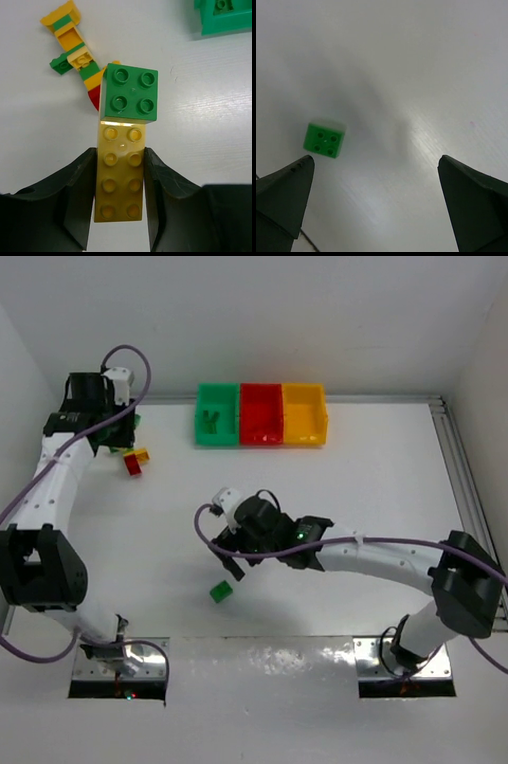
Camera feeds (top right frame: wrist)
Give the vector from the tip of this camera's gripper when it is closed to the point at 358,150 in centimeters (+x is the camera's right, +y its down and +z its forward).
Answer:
(-2.5, 0.7, 11.4)

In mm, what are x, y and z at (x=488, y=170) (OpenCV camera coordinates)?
(135, 57, 263)

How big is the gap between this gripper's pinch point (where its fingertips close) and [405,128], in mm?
119

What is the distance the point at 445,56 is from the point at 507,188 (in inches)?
8.07

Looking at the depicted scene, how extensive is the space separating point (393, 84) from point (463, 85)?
0.289ft

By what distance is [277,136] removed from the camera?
261mm

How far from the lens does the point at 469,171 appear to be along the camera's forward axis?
0.349 ft

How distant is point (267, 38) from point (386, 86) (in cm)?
16.0

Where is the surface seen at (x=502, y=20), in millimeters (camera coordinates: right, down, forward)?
(147, -129, 253)

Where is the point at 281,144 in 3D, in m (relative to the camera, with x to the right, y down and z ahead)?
(-0.129, 0.024, 0.261)

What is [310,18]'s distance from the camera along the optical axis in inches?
9.92

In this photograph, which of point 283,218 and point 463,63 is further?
point 463,63

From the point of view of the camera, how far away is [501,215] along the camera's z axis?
73mm

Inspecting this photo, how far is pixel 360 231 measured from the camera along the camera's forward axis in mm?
268

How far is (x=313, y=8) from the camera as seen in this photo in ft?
0.825

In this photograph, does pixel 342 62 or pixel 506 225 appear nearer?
pixel 506 225

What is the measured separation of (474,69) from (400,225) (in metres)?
0.220

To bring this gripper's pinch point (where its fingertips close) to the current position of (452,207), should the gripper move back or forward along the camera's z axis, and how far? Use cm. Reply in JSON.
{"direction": "back", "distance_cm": 2.8}

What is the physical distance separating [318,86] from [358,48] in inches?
2.69

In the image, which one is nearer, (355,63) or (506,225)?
(506,225)

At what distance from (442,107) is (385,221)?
164 millimetres

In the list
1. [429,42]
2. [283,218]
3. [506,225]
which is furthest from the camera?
[429,42]

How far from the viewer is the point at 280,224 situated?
0.096 m

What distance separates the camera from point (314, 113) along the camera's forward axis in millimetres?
259

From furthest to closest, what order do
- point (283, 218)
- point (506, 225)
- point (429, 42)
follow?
point (429, 42) → point (283, 218) → point (506, 225)

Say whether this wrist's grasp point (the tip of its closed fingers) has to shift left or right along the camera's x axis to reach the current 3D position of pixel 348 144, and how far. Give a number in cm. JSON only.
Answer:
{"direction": "left", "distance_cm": 3.8}

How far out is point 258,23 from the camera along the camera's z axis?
25.2 centimetres
